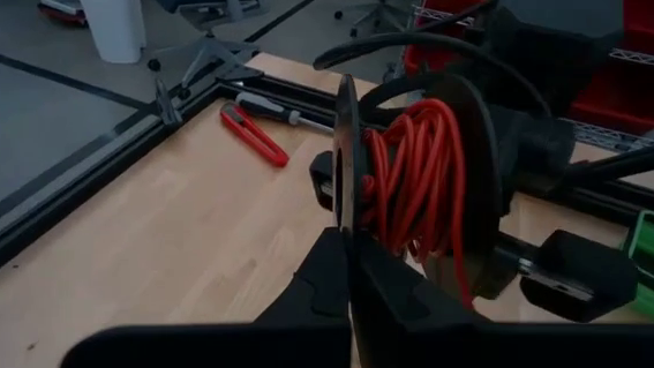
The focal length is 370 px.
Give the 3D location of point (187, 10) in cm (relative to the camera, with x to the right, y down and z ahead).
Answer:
(-68.8, -85.2, 180.7)

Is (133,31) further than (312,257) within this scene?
Yes

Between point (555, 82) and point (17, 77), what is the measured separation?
2617 millimetres

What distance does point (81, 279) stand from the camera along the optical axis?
341 millimetres

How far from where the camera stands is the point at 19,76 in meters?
2.006

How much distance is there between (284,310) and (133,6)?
255.8cm

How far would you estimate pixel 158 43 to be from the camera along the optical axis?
2.424 meters

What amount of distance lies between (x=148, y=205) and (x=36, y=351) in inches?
6.66

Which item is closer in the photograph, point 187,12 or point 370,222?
point 370,222

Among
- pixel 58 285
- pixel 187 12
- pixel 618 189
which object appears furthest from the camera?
pixel 187 12

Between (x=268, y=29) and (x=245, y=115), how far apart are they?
2534mm

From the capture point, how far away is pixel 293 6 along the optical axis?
10.564 feet

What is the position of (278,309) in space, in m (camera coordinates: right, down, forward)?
(-0.008, 0.021, 0.062)

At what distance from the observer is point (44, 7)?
8.301ft

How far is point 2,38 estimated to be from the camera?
2.302m

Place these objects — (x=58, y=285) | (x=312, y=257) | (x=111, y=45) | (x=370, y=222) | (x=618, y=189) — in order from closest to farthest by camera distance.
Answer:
(x=312, y=257)
(x=370, y=222)
(x=58, y=285)
(x=618, y=189)
(x=111, y=45)

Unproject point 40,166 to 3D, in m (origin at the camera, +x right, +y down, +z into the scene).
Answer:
(-1.206, -0.073, 1.526)

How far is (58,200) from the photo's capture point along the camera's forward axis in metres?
0.386

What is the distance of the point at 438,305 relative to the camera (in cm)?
6.4

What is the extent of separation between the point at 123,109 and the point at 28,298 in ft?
5.969

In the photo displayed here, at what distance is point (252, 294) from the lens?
35.1cm

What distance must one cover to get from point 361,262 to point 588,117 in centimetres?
191.2

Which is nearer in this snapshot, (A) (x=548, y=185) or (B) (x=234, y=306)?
(A) (x=548, y=185)
